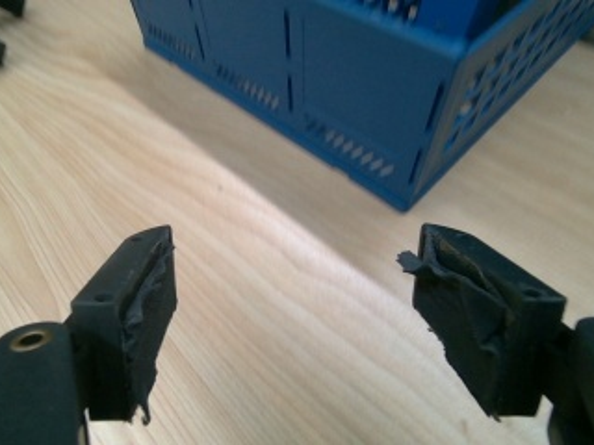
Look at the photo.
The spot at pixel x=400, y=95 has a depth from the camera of 17 cm.
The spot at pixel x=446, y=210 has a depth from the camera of 22 cm.
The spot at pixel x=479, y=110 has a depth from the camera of 20 cm.
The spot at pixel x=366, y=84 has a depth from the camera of 18 cm.
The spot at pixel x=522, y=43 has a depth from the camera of 19 cm.
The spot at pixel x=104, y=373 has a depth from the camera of 7 cm.
